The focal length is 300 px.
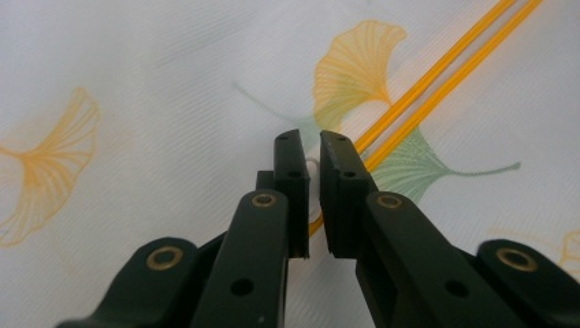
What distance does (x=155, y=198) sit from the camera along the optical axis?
0.10 meters

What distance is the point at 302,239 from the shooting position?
8.2cm

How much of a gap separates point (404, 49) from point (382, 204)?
0.09 m

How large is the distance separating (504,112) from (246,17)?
0.12 m

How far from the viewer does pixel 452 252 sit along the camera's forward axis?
0.185ft

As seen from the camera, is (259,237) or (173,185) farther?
(173,185)

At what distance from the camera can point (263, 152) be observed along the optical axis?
0.11 m

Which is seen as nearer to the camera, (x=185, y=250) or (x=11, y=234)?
(x=185, y=250)

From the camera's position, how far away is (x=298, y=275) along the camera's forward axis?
0.334 feet

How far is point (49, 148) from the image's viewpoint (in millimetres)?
107

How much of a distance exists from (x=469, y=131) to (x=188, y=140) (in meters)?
0.11

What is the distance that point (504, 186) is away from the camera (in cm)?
11.7

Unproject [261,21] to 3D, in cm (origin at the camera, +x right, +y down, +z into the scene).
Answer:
(-1.2, -6.2, 12.8)

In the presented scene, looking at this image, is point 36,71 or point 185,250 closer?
point 185,250

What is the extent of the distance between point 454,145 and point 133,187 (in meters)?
0.12

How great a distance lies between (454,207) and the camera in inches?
4.42

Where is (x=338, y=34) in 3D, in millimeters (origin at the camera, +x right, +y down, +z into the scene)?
(21, -56, 129)

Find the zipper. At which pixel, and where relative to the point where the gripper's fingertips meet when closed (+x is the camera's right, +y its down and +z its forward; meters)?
(437, 71), offset (0.059, -0.036, 0.021)
